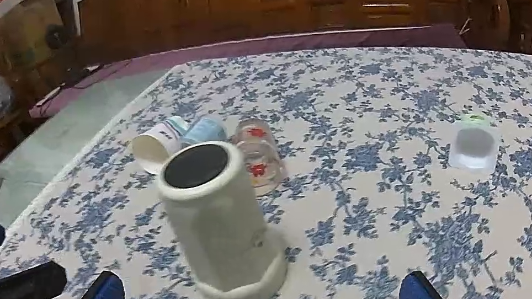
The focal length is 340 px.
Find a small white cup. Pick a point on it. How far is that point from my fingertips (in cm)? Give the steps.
Where the fingertips would meet: at (264, 274), depth ≈ 12.9 cm
Small white cup: at (151, 149), depth ≈ 48.8 cm
Ahead = object depth − fingertip depth = 48.8 − 12.9 = 35.9 cm
Right of the fingertips ≈ -16.5 cm
Down from the fingertips ≈ -8.4 cm
Straight-line distance = √(ahead² + right² + down²) = √(35.9² + (-16.5)² + (-8.4)²) = 40.4 cm
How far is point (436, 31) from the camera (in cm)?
109.4
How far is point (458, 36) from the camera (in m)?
1.01
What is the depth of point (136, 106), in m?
0.76
